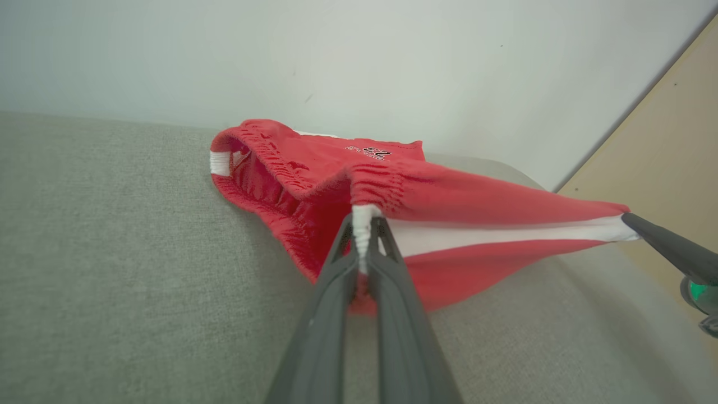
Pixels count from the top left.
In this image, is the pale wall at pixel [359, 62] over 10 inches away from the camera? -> Yes.
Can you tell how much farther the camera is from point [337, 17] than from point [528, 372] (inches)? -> 8.2
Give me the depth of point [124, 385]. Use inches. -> 4.1
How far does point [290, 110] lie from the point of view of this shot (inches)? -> 18.0
